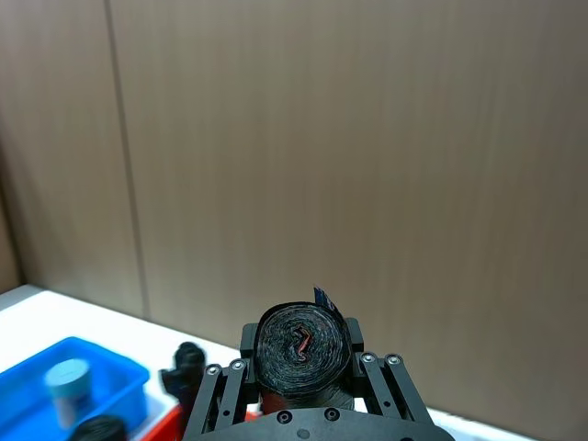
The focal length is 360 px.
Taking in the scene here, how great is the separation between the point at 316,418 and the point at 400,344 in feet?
1.47

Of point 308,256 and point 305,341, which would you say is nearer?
point 305,341

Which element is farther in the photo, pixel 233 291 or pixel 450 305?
pixel 233 291

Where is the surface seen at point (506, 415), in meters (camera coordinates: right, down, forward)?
(0.289, 0.263, 0.483)

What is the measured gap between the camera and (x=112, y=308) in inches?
29.74

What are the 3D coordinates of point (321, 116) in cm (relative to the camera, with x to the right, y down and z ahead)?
(3.8, -13.7, 47.1)

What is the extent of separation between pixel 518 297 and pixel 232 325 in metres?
0.44

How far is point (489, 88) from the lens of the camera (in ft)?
1.27

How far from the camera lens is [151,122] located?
0.58 m

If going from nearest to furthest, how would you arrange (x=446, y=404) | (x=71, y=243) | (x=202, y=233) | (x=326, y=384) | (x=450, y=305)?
(x=326, y=384)
(x=450, y=305)
(x=446, y=404)
(x=202, y=233)
(x=71, y=243)

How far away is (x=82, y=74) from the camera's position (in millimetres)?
610

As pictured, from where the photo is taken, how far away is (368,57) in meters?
0.43

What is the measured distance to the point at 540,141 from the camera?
0.38 metres

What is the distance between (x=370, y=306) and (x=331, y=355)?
0.40 metres

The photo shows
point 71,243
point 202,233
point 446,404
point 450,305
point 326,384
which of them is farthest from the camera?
point 71,243

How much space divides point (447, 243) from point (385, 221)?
8.1 cm

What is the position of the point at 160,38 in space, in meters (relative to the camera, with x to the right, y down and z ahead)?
(-0.195, -0.271, 0.532)

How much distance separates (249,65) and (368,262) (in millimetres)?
316

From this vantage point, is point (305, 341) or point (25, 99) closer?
point (305, 341)

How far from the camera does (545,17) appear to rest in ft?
1.16

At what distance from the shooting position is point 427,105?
417 millimetres

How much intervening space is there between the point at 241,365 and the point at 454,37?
1.331 feet

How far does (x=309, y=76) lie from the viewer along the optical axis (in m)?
0.46
